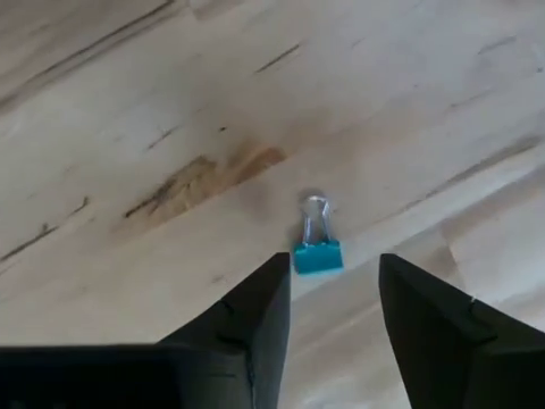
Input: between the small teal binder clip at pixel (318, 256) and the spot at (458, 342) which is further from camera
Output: The small teal binder clip at pixel (318, 256) is more distant.
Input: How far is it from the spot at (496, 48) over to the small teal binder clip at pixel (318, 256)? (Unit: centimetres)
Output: Roughly 8.8 centimetres in a straight line.
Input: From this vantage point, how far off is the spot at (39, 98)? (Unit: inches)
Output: It's about 4.1 inches away.
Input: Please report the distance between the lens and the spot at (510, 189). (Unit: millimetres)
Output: The depth is 124 millimetres.
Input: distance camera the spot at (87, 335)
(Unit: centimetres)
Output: The camera is 12.2 centimetres from the spot at (87, 335).
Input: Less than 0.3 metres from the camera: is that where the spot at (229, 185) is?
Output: yes
